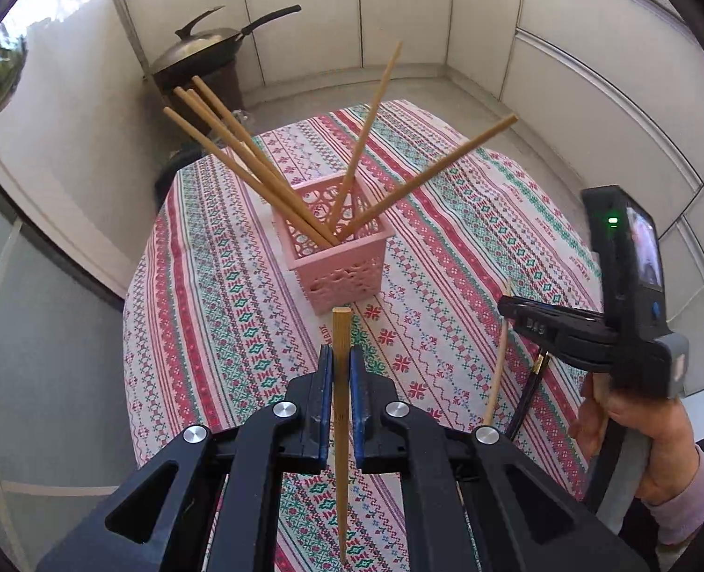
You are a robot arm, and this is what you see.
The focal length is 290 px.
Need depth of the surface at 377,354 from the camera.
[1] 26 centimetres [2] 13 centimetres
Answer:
1
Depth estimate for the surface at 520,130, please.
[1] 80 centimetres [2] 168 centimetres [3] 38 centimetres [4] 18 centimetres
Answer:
1
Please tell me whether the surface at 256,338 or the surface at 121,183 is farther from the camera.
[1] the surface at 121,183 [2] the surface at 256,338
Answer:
1
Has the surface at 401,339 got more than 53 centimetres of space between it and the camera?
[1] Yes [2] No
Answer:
2
